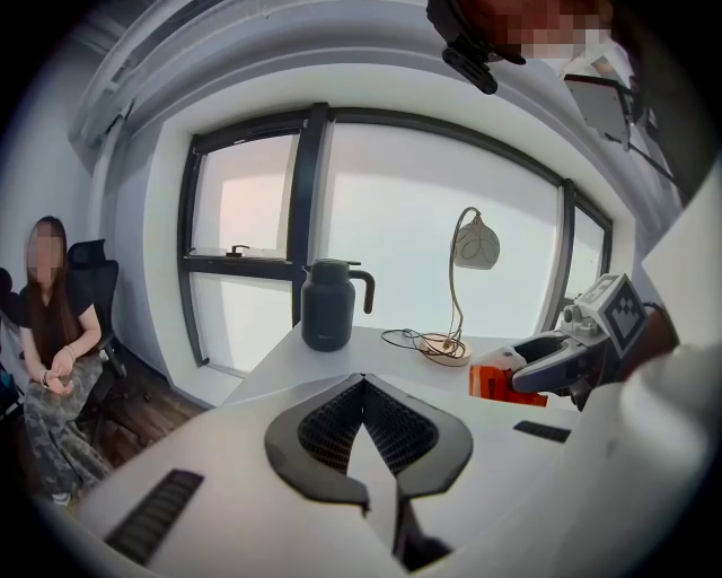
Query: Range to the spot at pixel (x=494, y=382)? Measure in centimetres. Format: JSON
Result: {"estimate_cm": 14.8}
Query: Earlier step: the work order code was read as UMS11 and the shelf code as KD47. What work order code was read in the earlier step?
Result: The work order code was UMS11.
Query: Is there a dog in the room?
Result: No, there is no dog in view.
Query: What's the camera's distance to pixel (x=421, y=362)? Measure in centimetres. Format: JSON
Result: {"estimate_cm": 40.6}
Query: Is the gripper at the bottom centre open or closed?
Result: Closed, with its tips together
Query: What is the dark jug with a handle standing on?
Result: On the white table
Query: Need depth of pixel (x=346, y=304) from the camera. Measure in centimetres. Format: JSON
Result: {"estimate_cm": 40.4}
